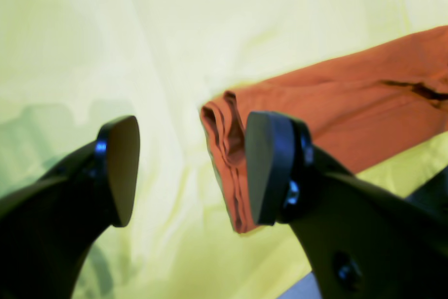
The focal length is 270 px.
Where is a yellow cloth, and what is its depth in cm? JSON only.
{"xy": [75, 47], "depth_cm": 21.7}
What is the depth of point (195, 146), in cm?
26.2
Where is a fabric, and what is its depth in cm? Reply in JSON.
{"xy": [381, 98], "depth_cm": 39.2}
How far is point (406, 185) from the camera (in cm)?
42.7
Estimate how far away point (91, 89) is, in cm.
22.0
